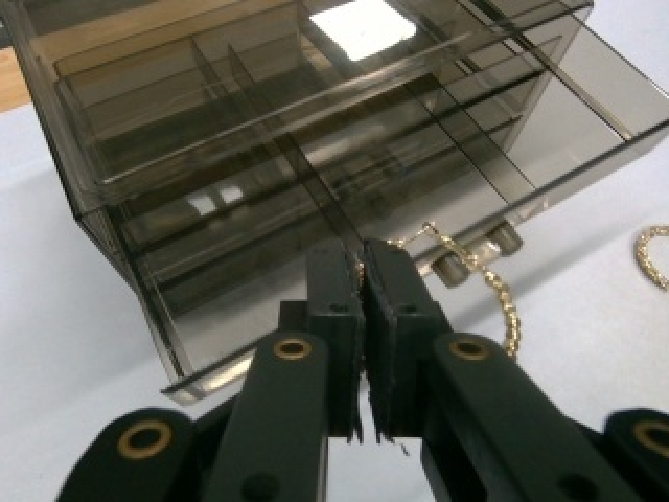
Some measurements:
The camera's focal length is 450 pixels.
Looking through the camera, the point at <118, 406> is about 20.7 centimeters away.
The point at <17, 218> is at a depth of 25.0 centimeters.
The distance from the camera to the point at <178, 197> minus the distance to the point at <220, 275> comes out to -5.7 centimeters.
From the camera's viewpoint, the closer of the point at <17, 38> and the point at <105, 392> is the point at <17, 38>.
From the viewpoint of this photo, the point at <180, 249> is 18.7 centimeters away.
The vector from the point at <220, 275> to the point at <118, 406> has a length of 7.8 centimeters.
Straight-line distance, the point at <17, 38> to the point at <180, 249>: 11.0 centimeters.
